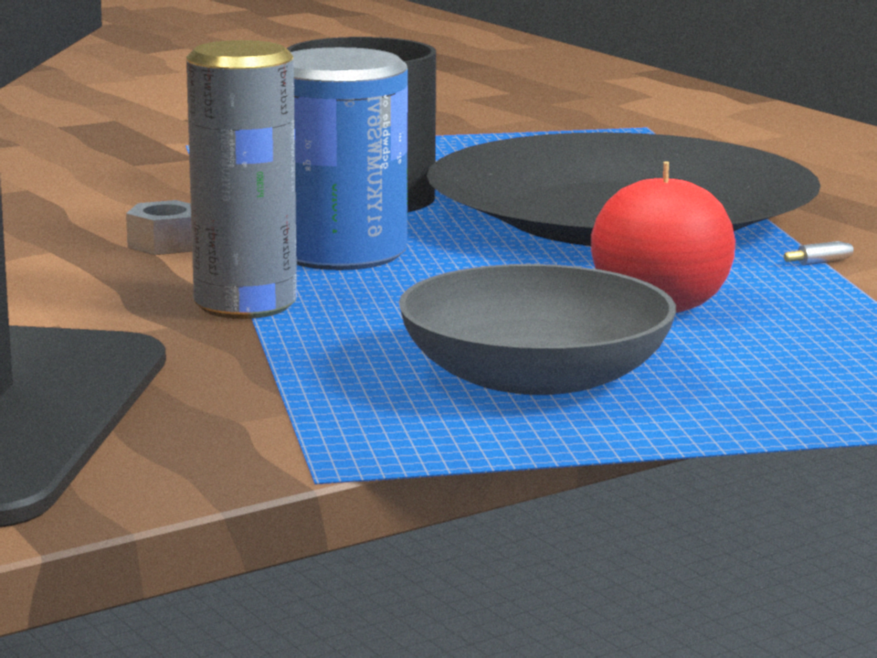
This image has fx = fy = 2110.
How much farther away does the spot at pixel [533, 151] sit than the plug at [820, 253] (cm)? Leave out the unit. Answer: 17.6
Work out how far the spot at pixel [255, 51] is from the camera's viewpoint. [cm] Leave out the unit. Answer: 104.1
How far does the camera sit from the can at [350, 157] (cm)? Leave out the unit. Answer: 112.8
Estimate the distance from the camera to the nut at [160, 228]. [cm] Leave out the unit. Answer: 117.5
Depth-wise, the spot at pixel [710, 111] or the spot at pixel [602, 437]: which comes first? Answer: spot at pixel [602, 437]
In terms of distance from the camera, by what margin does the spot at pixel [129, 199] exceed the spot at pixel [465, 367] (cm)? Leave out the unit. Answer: 35.1
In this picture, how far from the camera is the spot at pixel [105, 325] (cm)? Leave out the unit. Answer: 106.0
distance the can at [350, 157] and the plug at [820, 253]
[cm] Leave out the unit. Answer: 26.5
